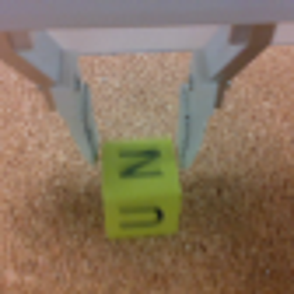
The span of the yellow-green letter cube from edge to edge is 3.3 cm.
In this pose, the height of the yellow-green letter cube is 4.1 cm.
